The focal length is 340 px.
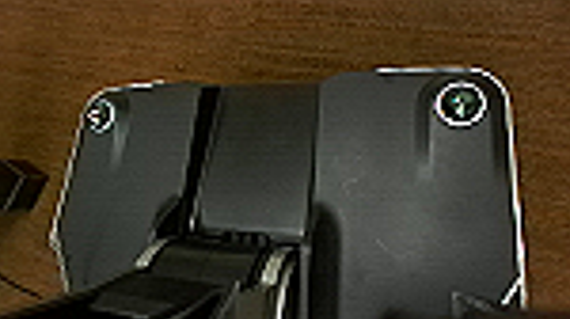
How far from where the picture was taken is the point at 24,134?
96.9 cm

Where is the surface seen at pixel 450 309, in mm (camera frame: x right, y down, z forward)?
(176, 161, 362)

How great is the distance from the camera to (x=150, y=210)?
50.5 centimetres

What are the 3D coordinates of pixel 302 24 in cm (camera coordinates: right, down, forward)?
(3.9, -30.8, 77.2)

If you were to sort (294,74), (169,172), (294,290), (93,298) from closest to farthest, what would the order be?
(93,298) → (294,290) → (169,172) → (294,74)

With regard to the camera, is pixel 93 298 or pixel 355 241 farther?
pixel 355 241

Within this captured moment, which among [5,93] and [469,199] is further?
[5,93]

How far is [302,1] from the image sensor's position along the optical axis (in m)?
0.786

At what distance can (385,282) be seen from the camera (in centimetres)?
38.9

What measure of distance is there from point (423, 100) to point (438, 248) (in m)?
0.178

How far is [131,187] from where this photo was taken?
528 millimetres

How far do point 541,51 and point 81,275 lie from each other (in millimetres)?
858

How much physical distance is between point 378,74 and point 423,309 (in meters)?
0.287

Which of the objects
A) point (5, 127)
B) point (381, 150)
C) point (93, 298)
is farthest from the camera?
point (5, 127)

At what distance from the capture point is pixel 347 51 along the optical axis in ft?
2.359

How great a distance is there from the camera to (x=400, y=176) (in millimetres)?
409

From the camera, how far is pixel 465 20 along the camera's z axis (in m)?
0.659

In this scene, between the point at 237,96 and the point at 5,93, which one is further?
the point at 5,93

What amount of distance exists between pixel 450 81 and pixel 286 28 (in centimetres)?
47.2

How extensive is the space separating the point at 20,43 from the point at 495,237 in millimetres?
1315

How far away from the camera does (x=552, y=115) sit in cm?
59.1

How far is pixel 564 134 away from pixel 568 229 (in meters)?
0.165

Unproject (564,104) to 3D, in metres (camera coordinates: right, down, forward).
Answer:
(0.497, -0.098, 0.587)
